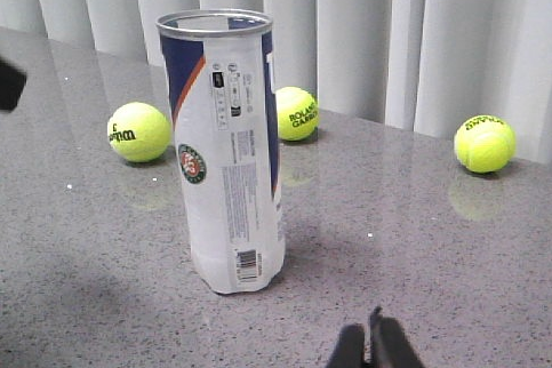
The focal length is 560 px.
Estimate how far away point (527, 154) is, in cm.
70.1
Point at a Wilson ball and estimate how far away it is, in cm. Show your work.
Location: (140, 130)
Edge pixels: (118, 153), (159, 112)
Span in the image = sqrt((159 - 118)^2 + (153 - 112)^2) = 58 px
Physical span ≈ 6.4 cm
Depth = focal length * physical span / span in the image = 560 * 6.4 / 58 = 61.8 cm
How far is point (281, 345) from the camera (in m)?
0.404
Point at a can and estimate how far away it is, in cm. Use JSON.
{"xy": [218, 50], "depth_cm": 34.8}
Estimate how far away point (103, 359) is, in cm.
38.9
